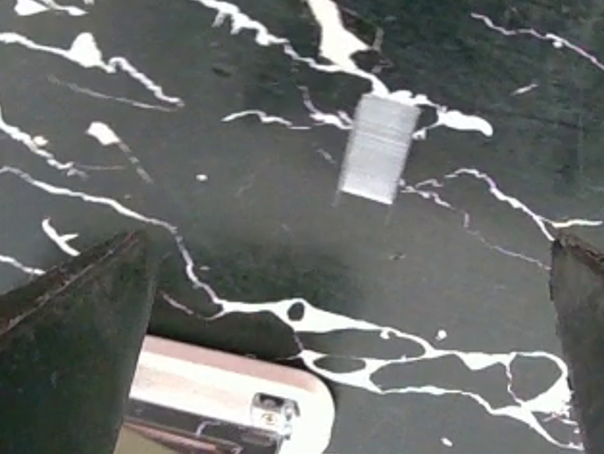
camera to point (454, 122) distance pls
15.5 centimeters

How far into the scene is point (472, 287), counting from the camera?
17.8 centimeters

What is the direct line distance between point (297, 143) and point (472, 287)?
5.4 centimeters

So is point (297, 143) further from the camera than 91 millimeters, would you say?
Yes

